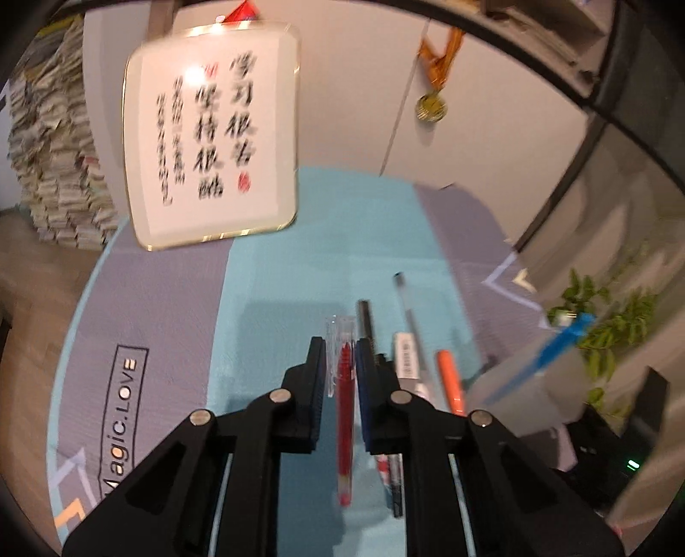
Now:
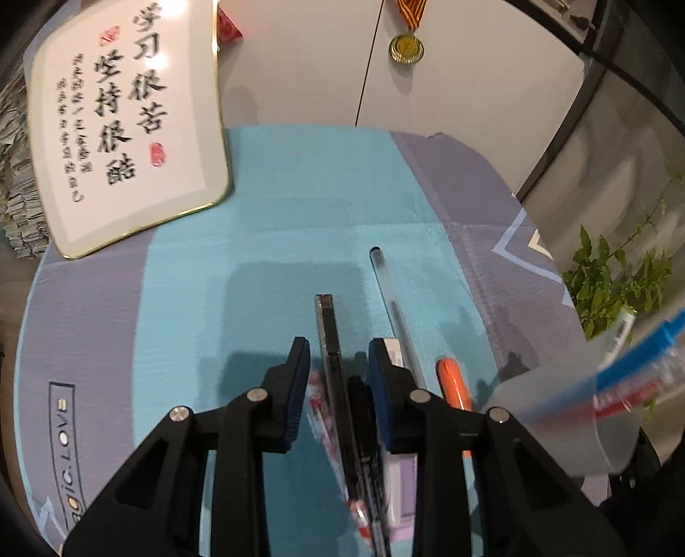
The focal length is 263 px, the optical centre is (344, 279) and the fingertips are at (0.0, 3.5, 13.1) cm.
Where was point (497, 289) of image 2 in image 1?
[484, 310]
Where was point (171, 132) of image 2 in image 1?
[256, 166]
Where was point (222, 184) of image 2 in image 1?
[291, 213]
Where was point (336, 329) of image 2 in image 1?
[371, 323]
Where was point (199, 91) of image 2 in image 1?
[281, 136]
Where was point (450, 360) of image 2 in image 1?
[447, 353]
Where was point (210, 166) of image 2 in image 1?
[283, 198]
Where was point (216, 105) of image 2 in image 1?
[293, 151]
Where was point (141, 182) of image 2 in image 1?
[227, 201]
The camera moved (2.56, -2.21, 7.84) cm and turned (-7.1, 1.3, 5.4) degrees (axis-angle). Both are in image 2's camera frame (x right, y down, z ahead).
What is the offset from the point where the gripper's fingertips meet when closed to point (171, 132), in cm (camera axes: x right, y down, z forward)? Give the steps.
Match in image 1: (256, 166)
Lens distortion: too large to triangulate
Depth by eye ≈ 14.5 cm
Right of the camera ≈ -13.2 cm
Down from the camera ≈ -11.3 cm
Offset = (right, down, depth) - fingertips = (-13.2, -11.3, 14.5) - (0.0, 3.5, 13.1) = (-13.2, -14.8, 1.4) cm
Is that point where the fingertips would close? no
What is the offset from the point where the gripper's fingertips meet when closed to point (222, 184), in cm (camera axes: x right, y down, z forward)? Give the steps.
Match in image 1: (291, 213)
Lens distortion: too large to triangulate
Depth by eye ≈ 18.9 cm
Right of the camera ≈ -9.9 cm
Down from the camera ≈ -7.8 cm
Offset = (right, down, depth) - fingertips = (-9.9, -7.8, 18.9) - (0.0, 3.5, 13.1) = (-9.9, -11.3, 5.8) cm
Is that point where the fingertips would close? no
